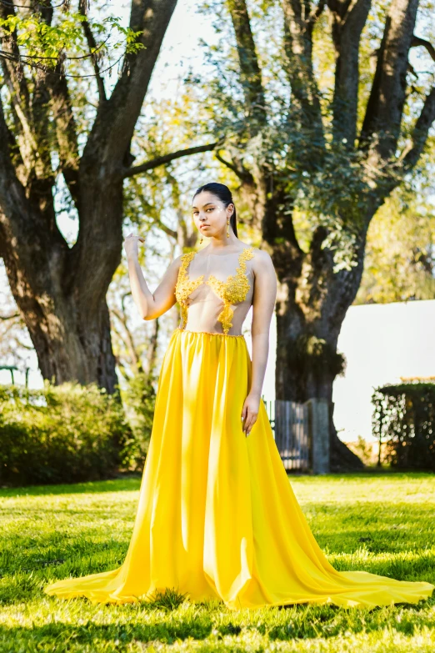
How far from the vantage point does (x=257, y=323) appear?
4121 millimetres

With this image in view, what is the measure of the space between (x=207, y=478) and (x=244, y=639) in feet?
3.18

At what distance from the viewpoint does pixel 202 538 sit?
3.89 metres

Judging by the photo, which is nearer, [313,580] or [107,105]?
[313,580]

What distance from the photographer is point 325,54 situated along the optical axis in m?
16.6

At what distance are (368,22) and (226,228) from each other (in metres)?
14.1

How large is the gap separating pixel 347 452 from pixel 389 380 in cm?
1074

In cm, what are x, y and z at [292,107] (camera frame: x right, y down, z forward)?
(120, -348, 1216)

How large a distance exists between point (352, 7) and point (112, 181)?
17.6ft

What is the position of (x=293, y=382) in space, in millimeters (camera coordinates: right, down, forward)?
(1411, 1033, 14164)

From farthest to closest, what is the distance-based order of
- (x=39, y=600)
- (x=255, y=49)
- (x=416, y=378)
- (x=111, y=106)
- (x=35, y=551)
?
(x=416, y=378) → (x=255, y=49) → (x=111, y=106) → (x=35, y=551) → (x=39, y=600)

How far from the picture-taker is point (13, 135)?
12.7 meters

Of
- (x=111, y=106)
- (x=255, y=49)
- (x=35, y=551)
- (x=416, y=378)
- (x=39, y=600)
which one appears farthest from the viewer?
(x=416, y=378)

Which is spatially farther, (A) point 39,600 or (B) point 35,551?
(B) point 35,551

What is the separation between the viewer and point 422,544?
5422 millimetres

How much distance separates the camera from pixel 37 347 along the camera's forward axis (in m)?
12.4

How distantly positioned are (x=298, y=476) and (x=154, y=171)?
23.5ft

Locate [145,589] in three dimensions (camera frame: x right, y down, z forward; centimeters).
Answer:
(-36, 131, 382)

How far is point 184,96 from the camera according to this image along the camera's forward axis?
16.4 meters

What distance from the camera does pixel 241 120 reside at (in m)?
11.9

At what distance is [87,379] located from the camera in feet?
40.4

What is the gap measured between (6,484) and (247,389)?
7.55m

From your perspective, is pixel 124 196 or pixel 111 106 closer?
pixel 111 106
